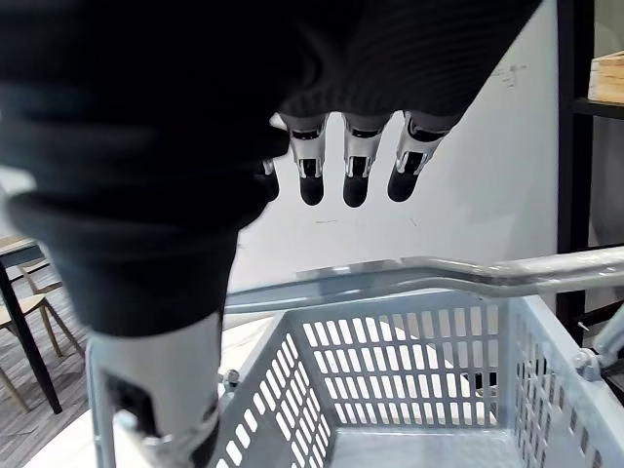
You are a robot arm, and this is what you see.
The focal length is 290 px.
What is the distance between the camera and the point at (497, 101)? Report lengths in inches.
22.4 inches.
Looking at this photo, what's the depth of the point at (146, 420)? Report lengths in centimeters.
7.7 centimeters.
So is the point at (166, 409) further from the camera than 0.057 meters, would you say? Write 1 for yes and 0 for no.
1
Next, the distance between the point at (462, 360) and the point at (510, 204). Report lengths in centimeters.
45.3 centimeters.
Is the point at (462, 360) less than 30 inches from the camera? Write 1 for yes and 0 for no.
1
